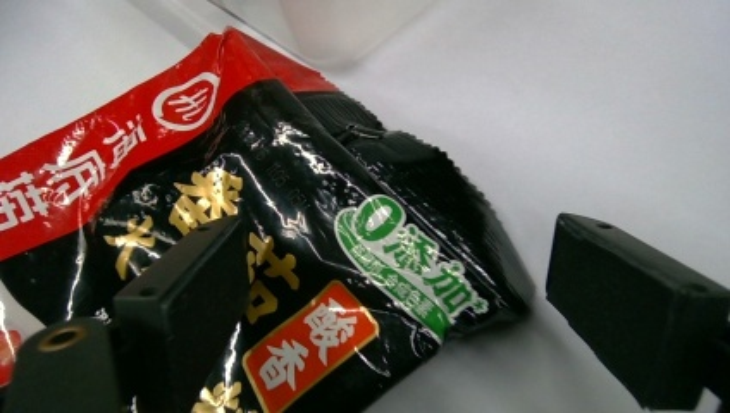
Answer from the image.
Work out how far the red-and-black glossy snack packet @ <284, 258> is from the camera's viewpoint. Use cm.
Estimated at 9.2cm.
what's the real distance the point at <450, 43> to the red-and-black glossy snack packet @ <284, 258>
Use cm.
About 13.1cm.
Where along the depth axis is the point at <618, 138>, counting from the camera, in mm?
The point at <618, 138> sits about 134mm away.
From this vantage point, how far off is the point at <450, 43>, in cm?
17.0cm.
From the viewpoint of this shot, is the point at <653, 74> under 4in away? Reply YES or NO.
NO
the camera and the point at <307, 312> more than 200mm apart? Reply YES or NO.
NO
